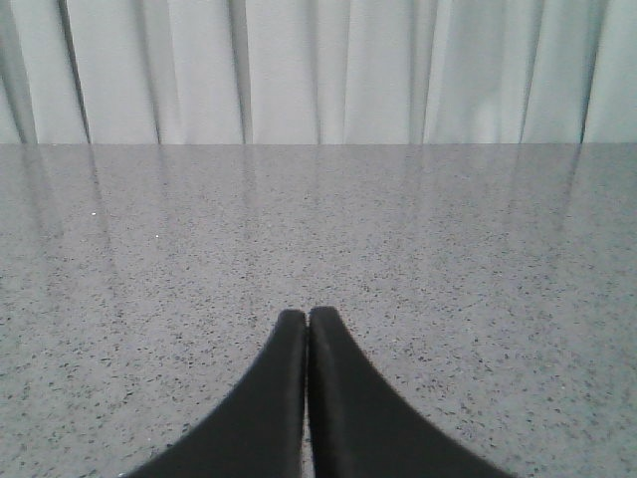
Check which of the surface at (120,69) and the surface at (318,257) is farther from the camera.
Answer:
The surface at (120,69).
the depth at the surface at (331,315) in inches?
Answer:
4.4 in.
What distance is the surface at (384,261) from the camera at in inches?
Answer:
15.4 in.
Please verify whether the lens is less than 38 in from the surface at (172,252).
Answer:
Yes.
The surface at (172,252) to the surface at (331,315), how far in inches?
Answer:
12.7 in.
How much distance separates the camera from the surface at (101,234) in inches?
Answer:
17.8 in.
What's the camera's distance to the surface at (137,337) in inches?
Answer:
12.1 in.
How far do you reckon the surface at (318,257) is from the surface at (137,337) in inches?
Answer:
6.0 in.
